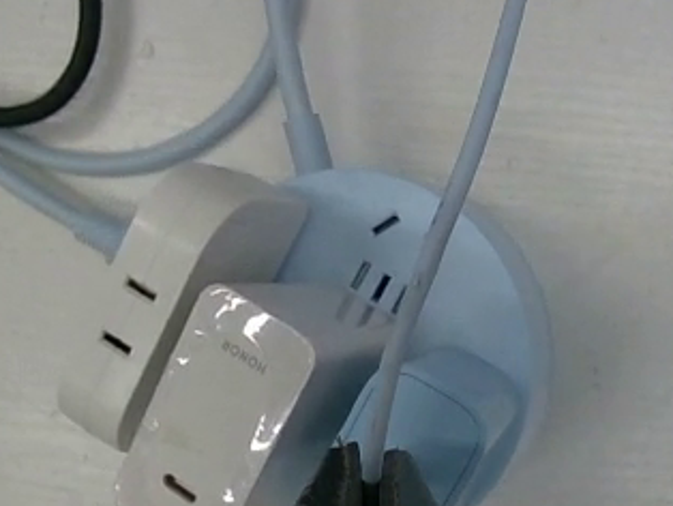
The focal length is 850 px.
- shallower of the glossy white plug near (x=213, y=423) and the round blue socket near (x=500, y=301): the glossy white plug
- camera-to-point (x=562, y=299) distance: 25.7 cm
- d(point (x=532, y=142), the glossy white plug near (x=213, y=423)): 14.3 cm
- farther item, point (x=20, y=290) vs point (x=198, y=494): point (x=20, y=290)
- range to point (x=367, y=444): 15.7 cm
- measured distance the round blue socket near (x=500, y=301) to point (x=198, y=494): 8.5 cm
